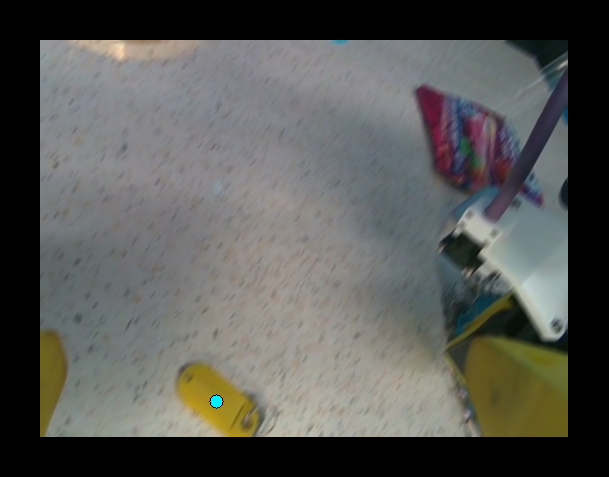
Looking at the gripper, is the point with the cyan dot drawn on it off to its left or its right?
Left.
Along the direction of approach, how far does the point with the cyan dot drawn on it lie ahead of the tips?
0.071 meters.
